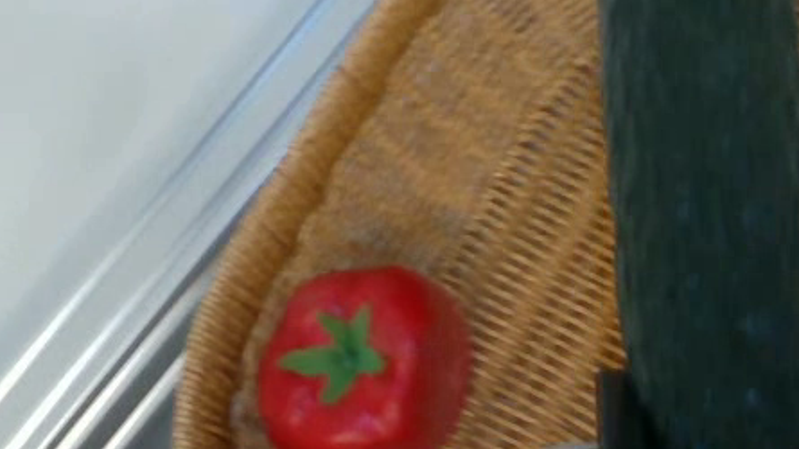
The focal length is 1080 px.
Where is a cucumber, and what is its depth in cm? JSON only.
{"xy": [699, 18], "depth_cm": 15.2}
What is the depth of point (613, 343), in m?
0.408
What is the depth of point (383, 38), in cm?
42.2
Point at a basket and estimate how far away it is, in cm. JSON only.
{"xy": [447, 155], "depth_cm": 44.9}
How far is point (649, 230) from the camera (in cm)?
15.3
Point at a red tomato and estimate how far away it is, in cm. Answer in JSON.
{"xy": [363, 374], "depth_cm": 37.3}
